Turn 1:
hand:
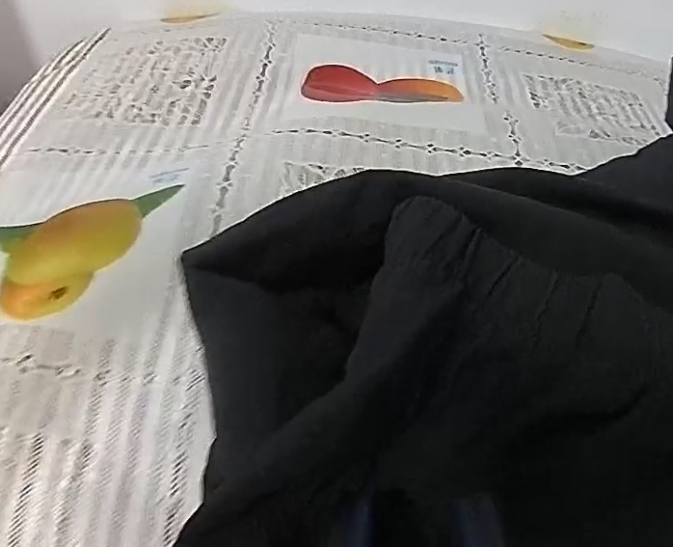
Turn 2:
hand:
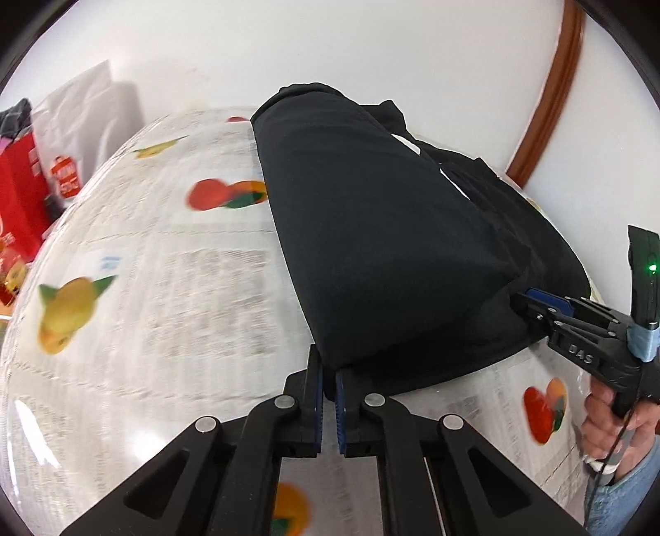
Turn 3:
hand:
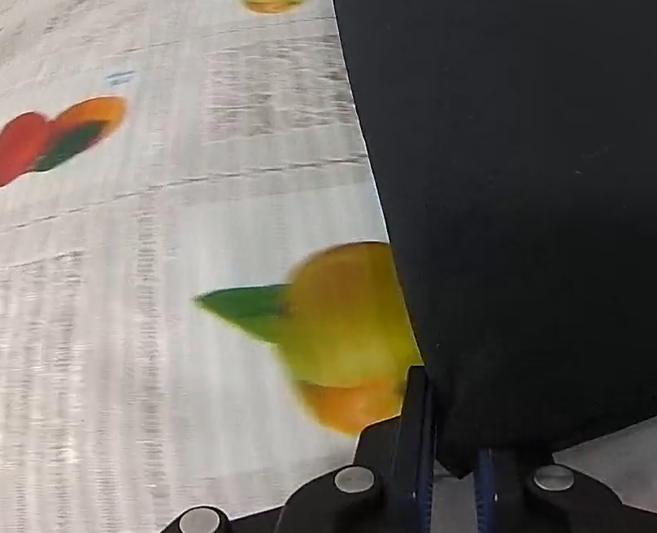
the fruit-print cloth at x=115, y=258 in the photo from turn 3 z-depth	6.3 inches.
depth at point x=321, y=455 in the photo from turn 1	4.4 inches.
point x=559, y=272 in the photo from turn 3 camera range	4.3 inches.
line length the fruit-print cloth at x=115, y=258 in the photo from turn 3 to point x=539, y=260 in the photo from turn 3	5.2 inches.
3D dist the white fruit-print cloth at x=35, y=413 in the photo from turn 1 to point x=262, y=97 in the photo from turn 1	7.2 inches.
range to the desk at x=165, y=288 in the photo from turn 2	4.7 inches.
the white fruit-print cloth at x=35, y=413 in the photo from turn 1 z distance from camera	6.4 inches.
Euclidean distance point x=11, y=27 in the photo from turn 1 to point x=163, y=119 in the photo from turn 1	8.7 inches.
